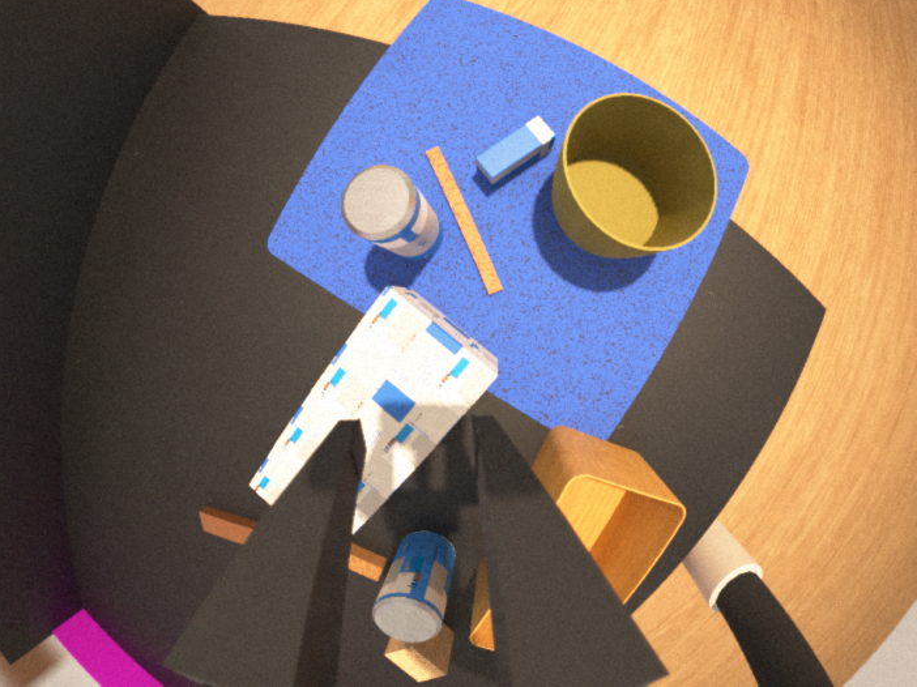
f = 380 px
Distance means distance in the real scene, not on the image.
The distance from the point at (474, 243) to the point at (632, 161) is 18.8 centimetres.
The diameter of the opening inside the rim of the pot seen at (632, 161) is 12.3 centimetres.
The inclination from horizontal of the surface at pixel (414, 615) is 0°.
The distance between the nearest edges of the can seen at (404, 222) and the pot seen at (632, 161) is 10.3 centimetres.
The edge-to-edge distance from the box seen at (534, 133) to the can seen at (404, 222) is 5.9 centimetres.
